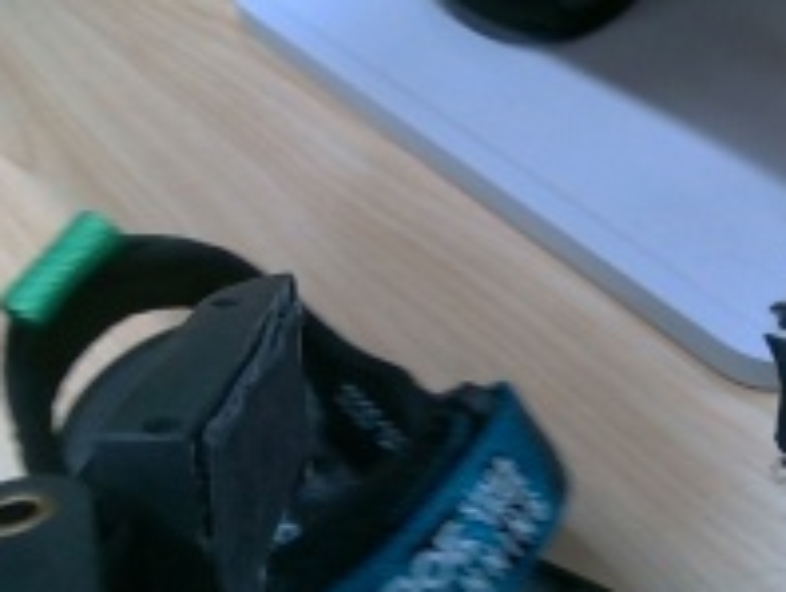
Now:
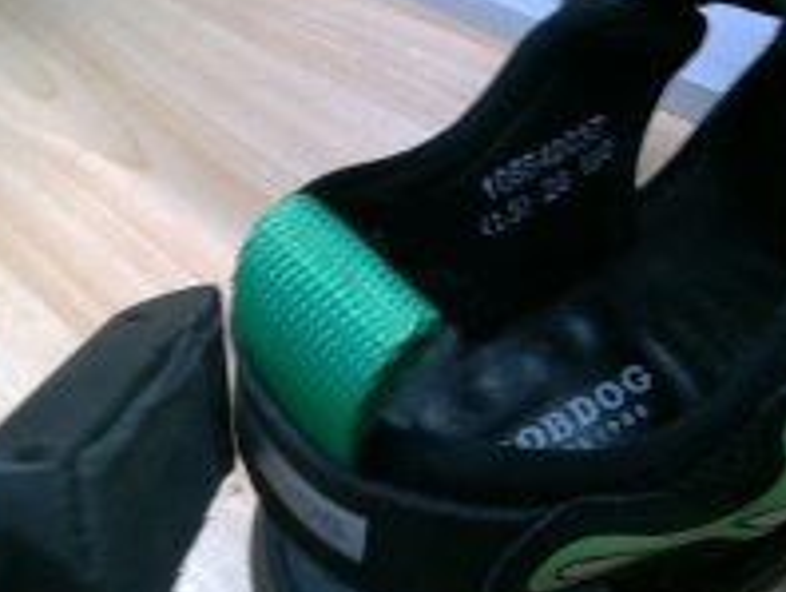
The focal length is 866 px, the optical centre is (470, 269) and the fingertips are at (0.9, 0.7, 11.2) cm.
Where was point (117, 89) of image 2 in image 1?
[23, 97]
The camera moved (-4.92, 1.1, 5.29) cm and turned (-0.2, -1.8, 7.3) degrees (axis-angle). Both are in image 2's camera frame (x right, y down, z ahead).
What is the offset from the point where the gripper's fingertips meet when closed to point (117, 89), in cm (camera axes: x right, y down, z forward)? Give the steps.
In image 1: (23, 97)
Lens distortion: small
Without the rotation = (23, 97) rotated by (0.2, 1.8, -7.3) degrees = (39, 152)
Parallax in x = 39 - 117 = -78 px
Pixels from centre = 39 - 470 = -431 px
Depth = (focal length * move right - pixels from centre * move ahead) / parallax = (866 * (-4.92) - (-431) * 5.29) / (-78) = (-4260.72 - (-2279.99)) / (-78) = -1980.73 / (-78) = 25.4 cm
Right of the camera = (x - centre x) * depth / focal length = (117 - 470) * 25.4 / 866 = -10.4 cm
Down from the camera = (y - centre y) * depth / focal length = (89 - 269) * 25.4 / 866 = -5.3 cm
From the fingertips = (right, down, depth) - fingertips = (-10.4, -5.3, 25.4) - (0.9, 0.7, 11.2) = (-11.3, -6.0, 14.2) cm
Between the fingers? no
